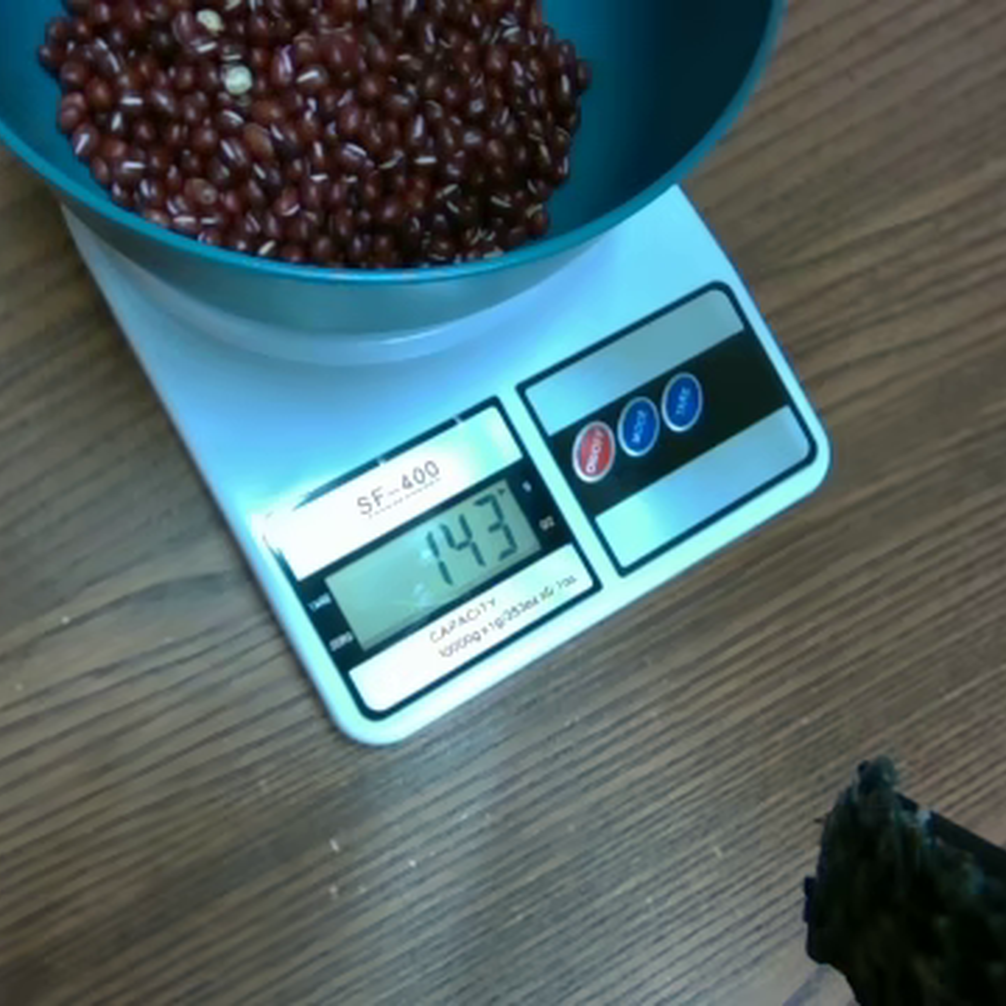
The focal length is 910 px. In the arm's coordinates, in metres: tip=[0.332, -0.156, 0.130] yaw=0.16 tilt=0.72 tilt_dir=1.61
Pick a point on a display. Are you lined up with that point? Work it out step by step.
Display: at (468, 543)
Spot straight below the gripper: (345, 782)
Offset right in the image: about 0.027 m
Offset up in the image: about 0.057 m
Image right, in the arm's axes = (cos(yaw), sin(yaw)) = (cos(0.16), sin(0.16)) = (0.987, 0.159)
Image up, in the arm's axes = (-sin(yaw), cos(yaw)) = (-0.159, 0.987)
Move = offset right * image right + offset up * image up = 0.027 * (0.987, 0.159) + 0.057 * (-0.159, 0.987) = (0.018, 0.061) m
New position = tip + move = (0.332, -0.156) + (0.018, 0.061) = (0.350, -0.095) m
Length of the move = sqrt(0.018^2 + 0.061^2) = 0.064 m
Lined up (within 0.02 m)? 0.064 >= 0.02, so no
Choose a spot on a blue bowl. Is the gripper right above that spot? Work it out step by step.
Blue bowl: at (672, 51)
Spot straight below the gripper: (345, 782)
Offset right in the image: about 0.065 m
Offset up in the image: about 0.161 m
Image right, in the arm's axes = (cos(yaw), sin(yaw)) = (cos(0.16), sin(0.16)) = (0.987, 0.159)
Image up, in the arm's axes = (-sin(yaw), cos(yaw)) = (-0.159, 0.987)
Move = offset right * image right + offset up * image up = 0.065 * (0.987, 0.159) + 0.161 * (-0.159, 0.987) = (0.039, 0.169) m
New position = tip + move = (0.332, -0.156) + (0.039, 0.169) = (0.371, 0.013) m
Length of the move = sqrt(0.039^2 + 0.169^2) = 0.173 m
Lined up (within 0.02 m)? 0.173 >= 0.02, so no
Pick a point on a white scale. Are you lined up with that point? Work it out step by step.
White scale: at (487, 470)
Spot straight below the gripper: (345, 782)
Offset right in the image: about 0.032 m
Offset up in the image: about 0.076 m
Image right, in the arm's axes = (cos(yaw), sin(yaw)) = (cos(0.16), sin(0.16)) = (0.987, 0.159)
Image up, in the arm's axes = (-sin(yaw), cos(yaw)) = (-0.159, 0.987)
Move = offset right * image right + offset up * image up = 0.032 * (0.987, 0.159) + 0.076 * (-0.159, 0.987) = (0.020, 0.080) m
New position = tip + move = (0.332, -0.156) + (0.020, 0.080) = (0.352, -0.076) m
Length of the move = sqrt(0.020^2 + 0.080^2) = 0.082 m
Lined up (within 0.02 m)? 0.082 >= 0.02, so no
